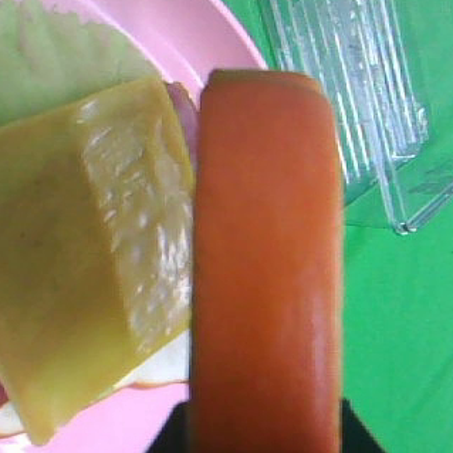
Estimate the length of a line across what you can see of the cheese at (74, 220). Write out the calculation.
Actual size ≈ 7.9 cm
Edge pixels: (27, 119), (140, 363)
Size in pixels = √((140 - 27)² + (363 - 119)²) = 269 px
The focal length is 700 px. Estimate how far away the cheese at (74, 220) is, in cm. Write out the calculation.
Distance = focal length · actual size / size in pixels = 700 · 7.9 / 269 = 20.6 cm
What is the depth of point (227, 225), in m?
0.086
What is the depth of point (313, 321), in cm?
8.5
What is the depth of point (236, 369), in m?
0.085
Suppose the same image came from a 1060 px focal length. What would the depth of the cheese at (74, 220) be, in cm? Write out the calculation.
Distance = focal length · actual size / size in pixels = 1060 · 7.9 / 269 = 31.1 cm
